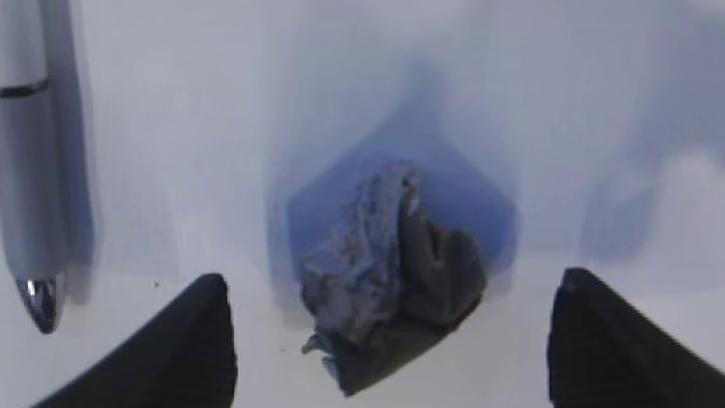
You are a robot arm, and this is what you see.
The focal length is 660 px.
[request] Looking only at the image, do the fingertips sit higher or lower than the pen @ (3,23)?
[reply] lower
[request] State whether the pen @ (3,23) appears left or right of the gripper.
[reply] left
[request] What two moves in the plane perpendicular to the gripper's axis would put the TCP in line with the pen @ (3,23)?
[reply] left by 63 millimetres, up by 47 millimetres
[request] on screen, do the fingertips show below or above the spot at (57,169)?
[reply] below
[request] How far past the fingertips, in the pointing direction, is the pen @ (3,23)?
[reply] 10 millimetres
